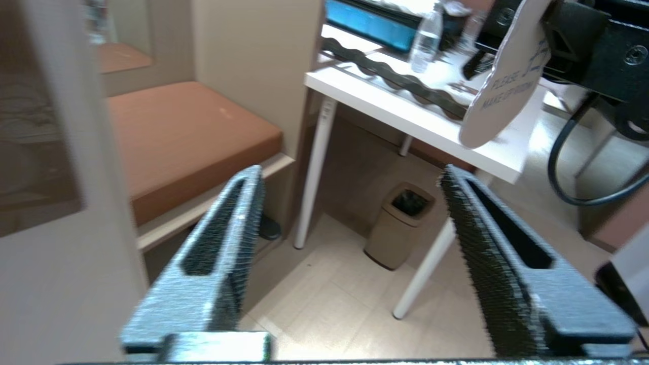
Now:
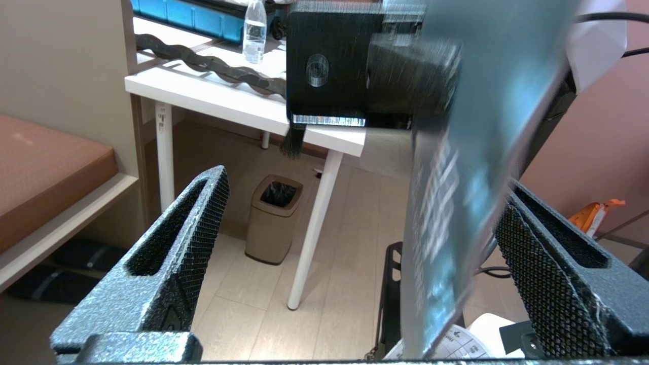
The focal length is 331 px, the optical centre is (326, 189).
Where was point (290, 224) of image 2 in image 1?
[414, 235]
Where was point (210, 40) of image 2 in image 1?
[380, 47]
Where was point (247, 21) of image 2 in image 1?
[421, 32]
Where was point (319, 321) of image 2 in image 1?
[421, 339]
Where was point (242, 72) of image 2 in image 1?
[407, 80]
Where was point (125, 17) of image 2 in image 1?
[319, 23]
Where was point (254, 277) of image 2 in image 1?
[367, 274]
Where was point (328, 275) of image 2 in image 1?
[441, 297]
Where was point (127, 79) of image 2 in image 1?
[307, 74]
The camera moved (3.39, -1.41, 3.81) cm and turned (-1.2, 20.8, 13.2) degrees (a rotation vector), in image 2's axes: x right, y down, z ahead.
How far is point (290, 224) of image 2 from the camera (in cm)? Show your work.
Same point in image 1: (414, 235)
Lens distortion: small
Without the rotation = (414, 235) rotated by (1.2, -20.8, -13.2) degrees = (300, 220)
Shift in x = 300 - 290 = 10 px
Pixels from centre = 300 - 326 = -26 px
Depth = (focal length × move right - pixels from centre × move ahead) / shift = (331 × 3.39 - (-26) × 3.81) / 10 = (1122.09 - (-99.06)) / 10 = 1221.15 / 10 = 122.1 cm
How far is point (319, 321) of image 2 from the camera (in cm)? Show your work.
Same point in image 1: (421, 339)
Lens distortion: small
Without the rotation = (421, 339) rotated by (1.2, -20.8, -13.2) degrees = (328, 313)
Shift in x = 328 - 319 = 9 px, too small to triangulate
Depth by eye ≈ 119.8 cm
